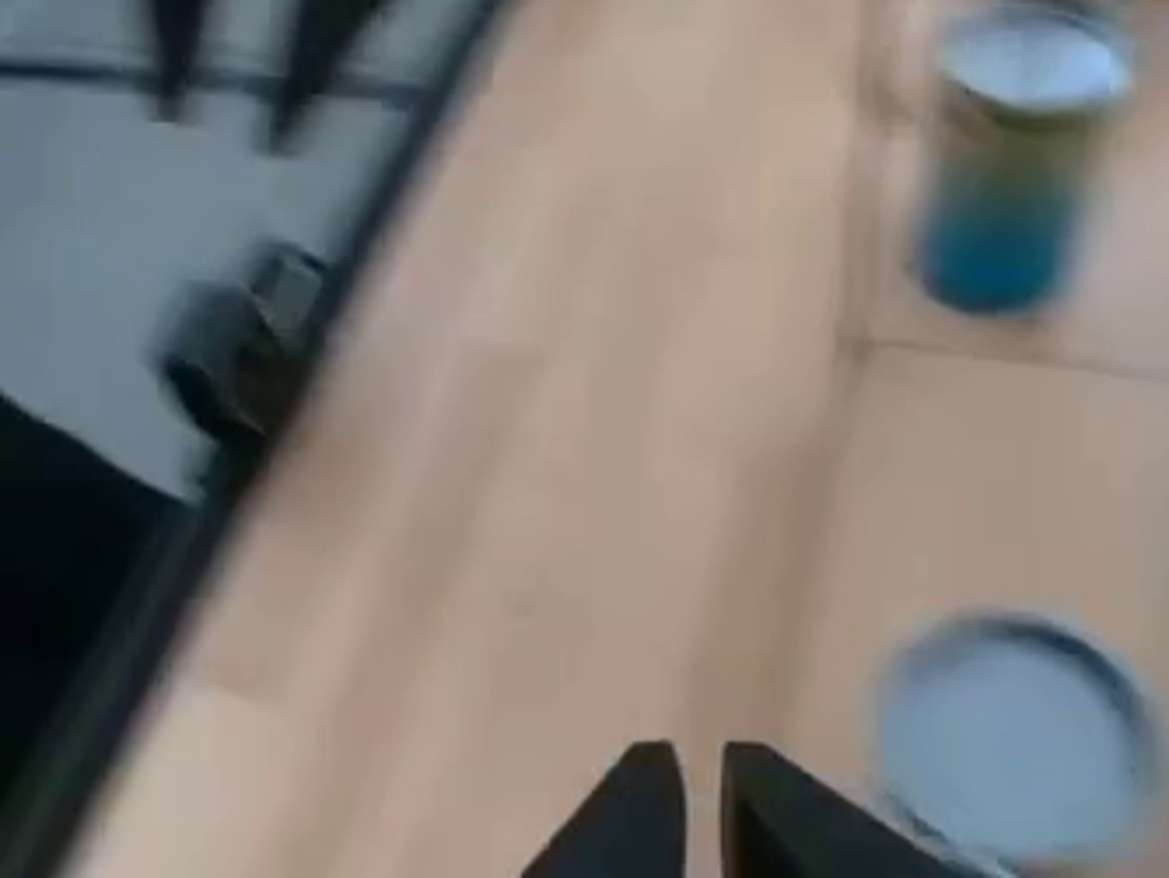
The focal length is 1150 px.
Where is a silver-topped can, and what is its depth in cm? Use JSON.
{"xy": [1020, 739], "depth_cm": 27.3}
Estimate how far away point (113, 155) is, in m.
1.95
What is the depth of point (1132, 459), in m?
0.37
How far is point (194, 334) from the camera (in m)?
0.43
